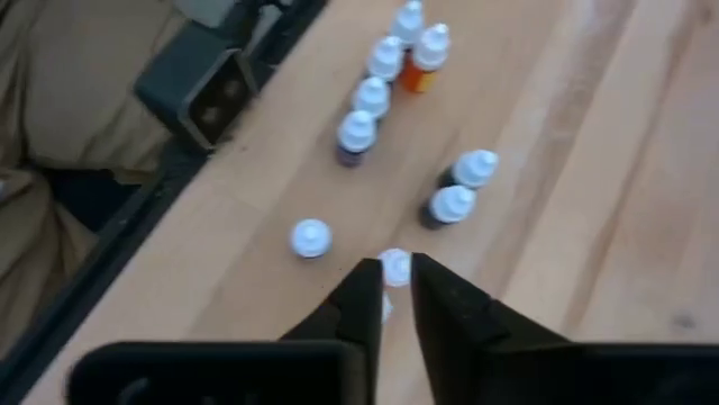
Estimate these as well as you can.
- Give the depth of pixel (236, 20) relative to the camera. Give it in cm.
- About 17.5 centimetres
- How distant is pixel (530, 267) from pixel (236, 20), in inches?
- About 8.2 inches
